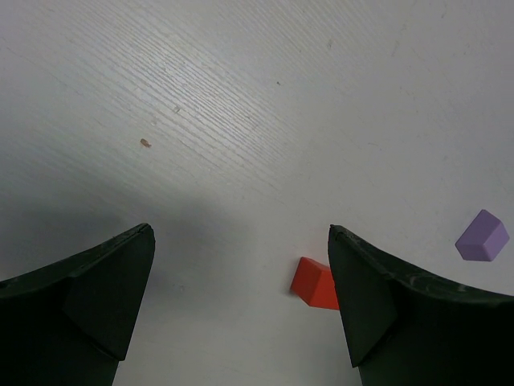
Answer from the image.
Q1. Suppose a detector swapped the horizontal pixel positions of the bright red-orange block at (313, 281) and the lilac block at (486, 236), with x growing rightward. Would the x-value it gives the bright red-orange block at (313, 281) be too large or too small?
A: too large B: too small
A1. A: too large

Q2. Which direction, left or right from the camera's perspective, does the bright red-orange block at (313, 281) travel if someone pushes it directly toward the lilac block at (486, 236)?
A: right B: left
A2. A: right

